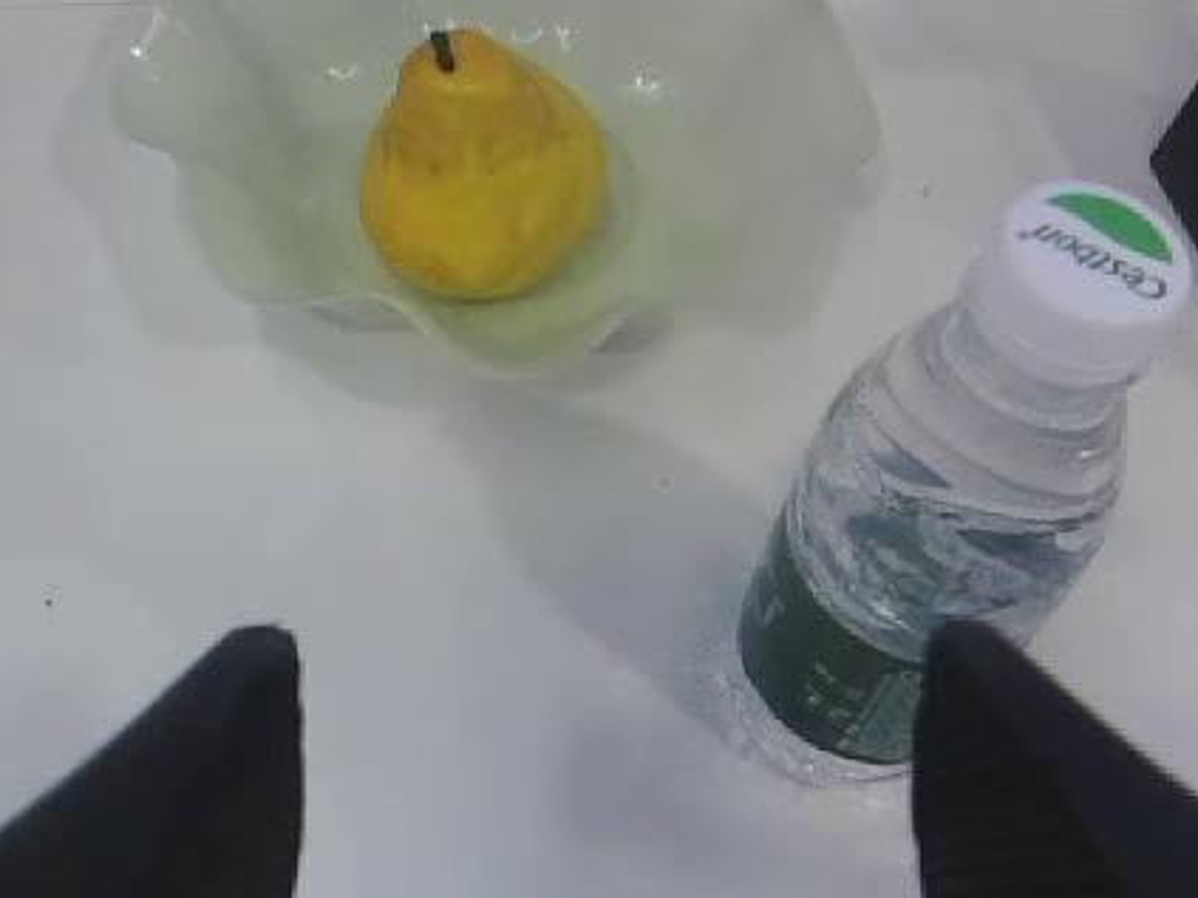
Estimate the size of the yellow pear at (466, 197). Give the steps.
Real size ≈ 6.9 cm
Edges: (417, 282), (542, 69)
Apparent size = sqrt((542 - 417)^2 + (282 - 69)^2) = 247 px
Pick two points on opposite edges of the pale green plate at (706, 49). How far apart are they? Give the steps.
Real size ≈ 21.1 cm
Edges: (156, 3), (845, 199)
Apparent size = sqrt((845 - 156)^2 + (199 - 3)^2) = 716 px
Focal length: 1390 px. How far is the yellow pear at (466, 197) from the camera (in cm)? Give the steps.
Depth = focal length * real size / apparent size = 1390 * 6.9 / 247 = 38.8 cm
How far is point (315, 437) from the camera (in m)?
0.393
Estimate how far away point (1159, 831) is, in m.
0.085
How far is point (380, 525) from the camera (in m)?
0.378
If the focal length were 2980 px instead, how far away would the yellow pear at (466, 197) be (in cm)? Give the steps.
Depth = focal length * real size / apparent size = 2980 * 6.9 / 247 = 83.2 cm
